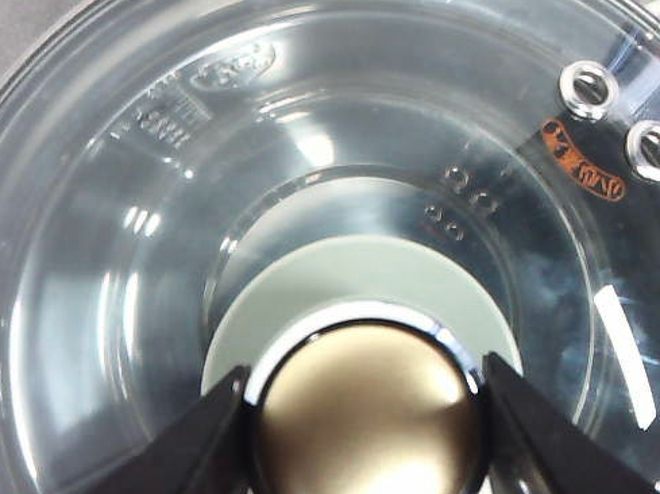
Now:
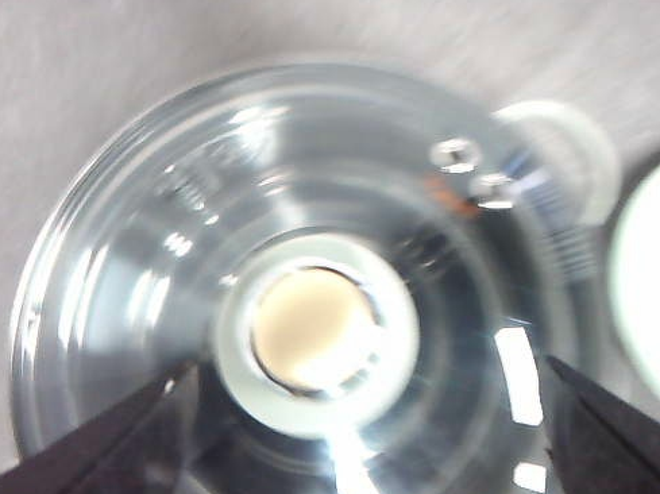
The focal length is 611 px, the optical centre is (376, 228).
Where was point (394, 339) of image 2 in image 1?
hidden
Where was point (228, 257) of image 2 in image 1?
[230, 210]
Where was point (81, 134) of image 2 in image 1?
[31, 28]
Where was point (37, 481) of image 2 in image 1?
on the gripper
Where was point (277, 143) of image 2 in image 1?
[293, 53]
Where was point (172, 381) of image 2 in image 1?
on the gripper
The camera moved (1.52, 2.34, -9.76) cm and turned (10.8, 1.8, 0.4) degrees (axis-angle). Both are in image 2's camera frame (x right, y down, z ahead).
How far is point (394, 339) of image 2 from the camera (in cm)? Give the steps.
Same point in image 1: hidden, so can't triangulate
Estimated depth ≈ 22.2 cm
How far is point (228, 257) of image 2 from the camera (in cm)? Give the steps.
Same point in image 1: (230, 210)
Lens distortion: small
With the camera's turn undone = (230, 210) rotated by (-10.8, -1.8, -0.4) degrees = (208, 327)
Shift in y = 327 − 257 = 70 px
Pixels from centre = 327 − 228 = 99 px
Depth = (focal length × move down − pixels from centre × move ahead) / shift = (611 × 2.34 − 99 × (-9.76)) / 70 = (1429.74 − (-966.24)) / 70 = 2395.98 / 70 = 34.2 cm
